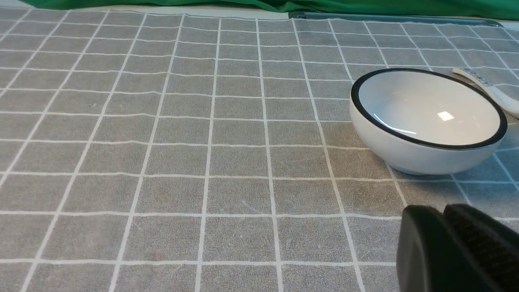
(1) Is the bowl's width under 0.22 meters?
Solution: Yep.
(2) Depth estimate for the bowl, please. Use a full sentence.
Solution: The camera is separated from the bowl by 0.377 meters.
